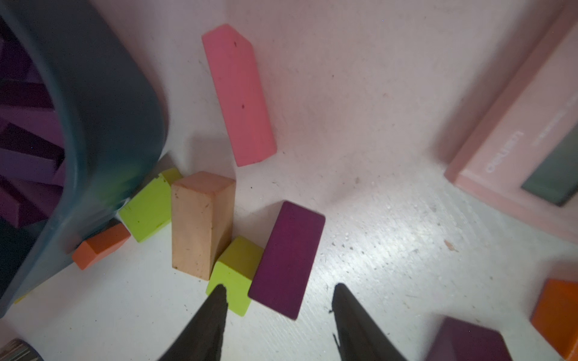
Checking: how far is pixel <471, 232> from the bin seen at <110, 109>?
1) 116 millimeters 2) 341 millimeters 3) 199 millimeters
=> 3
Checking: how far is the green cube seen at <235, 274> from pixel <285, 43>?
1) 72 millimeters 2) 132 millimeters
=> 2
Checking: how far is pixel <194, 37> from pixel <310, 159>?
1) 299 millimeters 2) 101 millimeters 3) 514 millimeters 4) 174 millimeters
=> 2
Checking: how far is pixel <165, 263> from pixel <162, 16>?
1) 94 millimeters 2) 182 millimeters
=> 2
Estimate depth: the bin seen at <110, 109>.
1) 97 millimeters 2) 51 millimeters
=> 1
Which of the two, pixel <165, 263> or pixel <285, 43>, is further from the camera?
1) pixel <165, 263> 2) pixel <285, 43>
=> 1
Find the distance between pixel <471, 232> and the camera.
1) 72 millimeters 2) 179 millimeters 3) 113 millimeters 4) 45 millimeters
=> 3
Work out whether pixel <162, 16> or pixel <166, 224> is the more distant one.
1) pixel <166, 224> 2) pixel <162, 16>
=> 1
